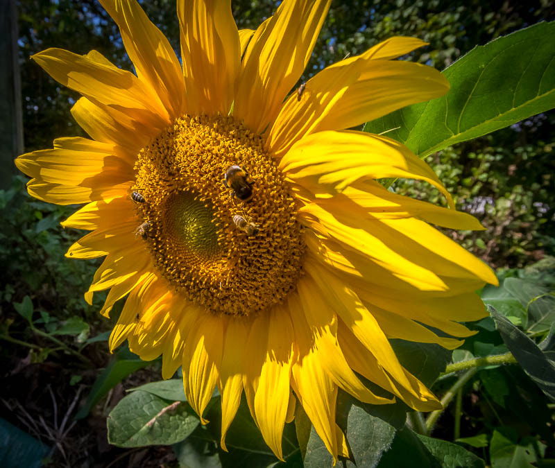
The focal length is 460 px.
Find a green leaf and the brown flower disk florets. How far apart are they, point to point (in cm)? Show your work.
Green leaf: pixel (149, 421), depth ~ 30.2 cm
Brown flower disk florets: pixel (211, 213), depth ~ 24.6 cm
Difference in the image plane ~ 14.2 cm
Depth difference = 30.2 - 24.6 = 5.6 cm
Distance = sqrt(difference in the image plane**2 + depth difference**2) = sqrt(14.2**2 + 5.6**2) = 15.3 cm
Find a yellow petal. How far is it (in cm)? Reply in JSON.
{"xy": [402, 241], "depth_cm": 18.4}
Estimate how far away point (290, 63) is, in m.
0.206
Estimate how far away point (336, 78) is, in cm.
18.7
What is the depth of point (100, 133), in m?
0.261
